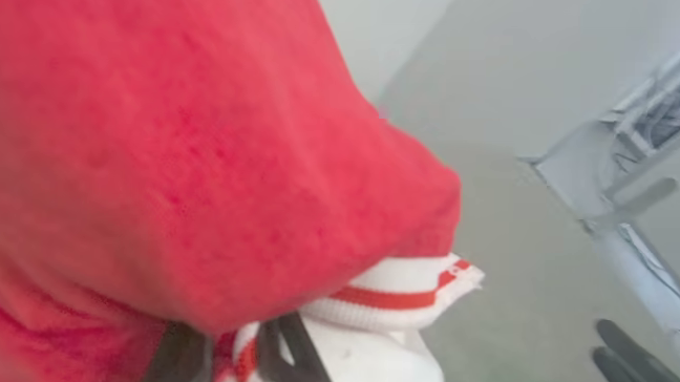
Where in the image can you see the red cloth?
(120, 122)

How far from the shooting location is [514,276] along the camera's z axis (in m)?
0.600

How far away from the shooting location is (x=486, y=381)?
43.4 cm

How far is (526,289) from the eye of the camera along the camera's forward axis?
1.945 feet

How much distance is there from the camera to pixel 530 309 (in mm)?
566
